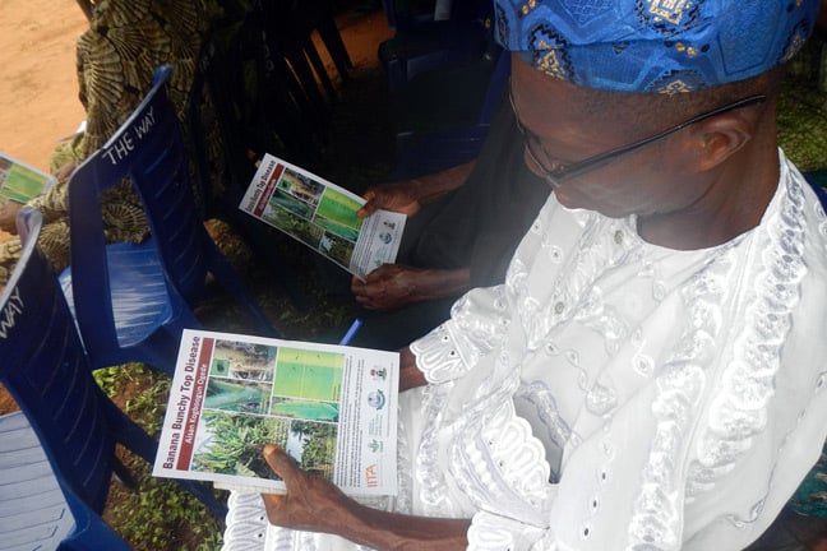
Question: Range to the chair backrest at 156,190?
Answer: ~58.1 in.

